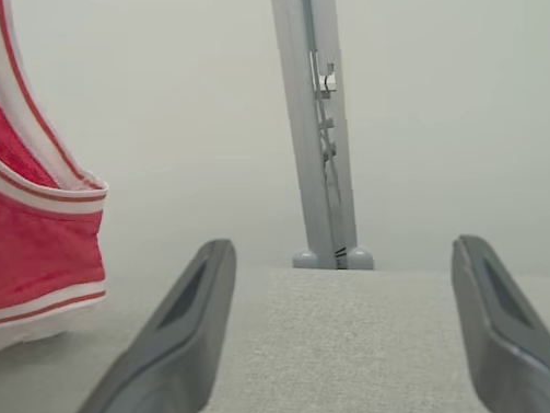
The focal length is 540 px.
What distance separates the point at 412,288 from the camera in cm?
39.9

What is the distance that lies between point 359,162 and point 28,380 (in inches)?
17.37

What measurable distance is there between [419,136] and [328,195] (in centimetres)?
15.2

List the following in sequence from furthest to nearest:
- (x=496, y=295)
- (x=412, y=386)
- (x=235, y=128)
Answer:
(x=235, y=128) → (x=412, y=386) → (x=496, y=295)

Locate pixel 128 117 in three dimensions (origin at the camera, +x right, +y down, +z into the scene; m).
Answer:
(-0.202, -0.124, 0.766)

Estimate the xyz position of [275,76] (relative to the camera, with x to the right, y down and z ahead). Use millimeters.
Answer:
(0, -163, 664)

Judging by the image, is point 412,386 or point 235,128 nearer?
point 412,386

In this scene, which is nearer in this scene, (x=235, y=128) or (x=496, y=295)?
(x=496, y=295)

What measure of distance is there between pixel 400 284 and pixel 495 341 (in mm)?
338

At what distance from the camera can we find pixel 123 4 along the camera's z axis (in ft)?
2.270

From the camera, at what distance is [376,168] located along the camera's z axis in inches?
26.53

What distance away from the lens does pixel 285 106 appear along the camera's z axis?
2.221 feet

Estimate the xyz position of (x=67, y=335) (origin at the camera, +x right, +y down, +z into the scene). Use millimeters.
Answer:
(-147, 91, 410)

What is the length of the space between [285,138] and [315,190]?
8.1 centimetres

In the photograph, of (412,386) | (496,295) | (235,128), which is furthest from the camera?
(235,128)

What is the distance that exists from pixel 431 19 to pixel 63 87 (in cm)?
51.5

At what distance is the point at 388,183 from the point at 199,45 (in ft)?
0.976

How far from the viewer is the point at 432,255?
699mm

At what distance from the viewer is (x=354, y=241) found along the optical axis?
0.734m

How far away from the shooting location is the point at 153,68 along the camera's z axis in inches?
28.25

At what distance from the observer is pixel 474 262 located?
0.094 m

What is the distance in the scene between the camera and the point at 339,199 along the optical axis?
2.356 feet
